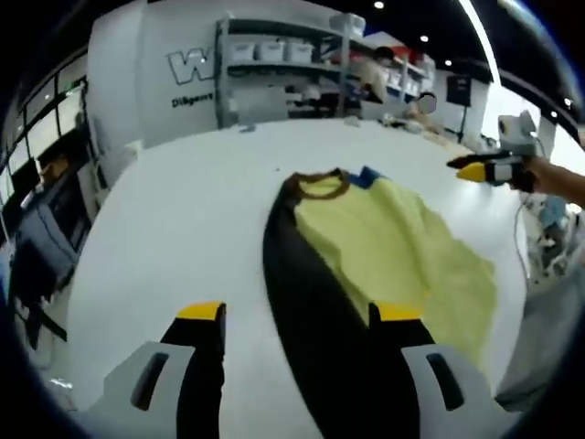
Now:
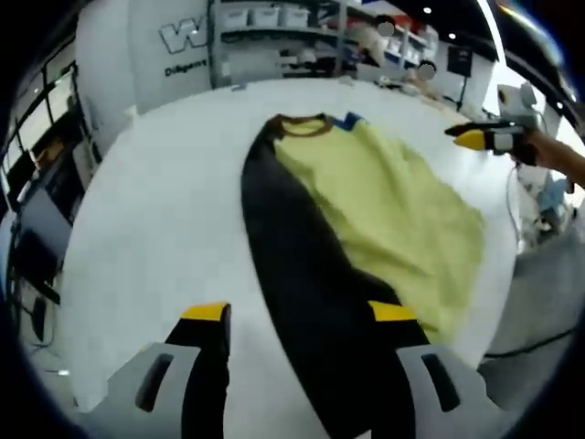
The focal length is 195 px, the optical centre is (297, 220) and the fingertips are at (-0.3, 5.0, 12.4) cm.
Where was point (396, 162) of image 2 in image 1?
[412, 222]
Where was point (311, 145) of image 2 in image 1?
[328, 209]
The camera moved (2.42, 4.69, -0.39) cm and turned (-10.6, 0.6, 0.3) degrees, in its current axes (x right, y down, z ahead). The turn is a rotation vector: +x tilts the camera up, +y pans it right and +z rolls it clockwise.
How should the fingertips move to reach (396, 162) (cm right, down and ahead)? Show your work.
In image 1: (412, 222)
Lens distortion: too large to triangulate
Estimated depth ≈ 27.3 cm
Right of the camera ≈ 15.8 cm
Down from the camera ≈ -9.2 cm
From the fingertips = (right, down, depth) − fingertips = (15.8, -9.2, 27.3) − (-0.3, 5.0, 12.4) = (16.1, -14.2, 14.9) cm
Is that point where the fingertips would close? no
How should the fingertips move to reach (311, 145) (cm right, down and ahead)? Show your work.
In image 1: (328, 209)
Lens distortion: too large to triangulate
Estimated depth ≈ 31.4 cm
Right of the camera ≈ 2.4 cm
Down from the camera ≈ -12.6 cm
From the fingertips = (right, down, depth) − fingertips = (2.4, -12.6, 31.4) − (-0.3, 5.0, 12.4) = (2.7, -17.6, 19.0) cm
Is that point where the fingertips would close? no
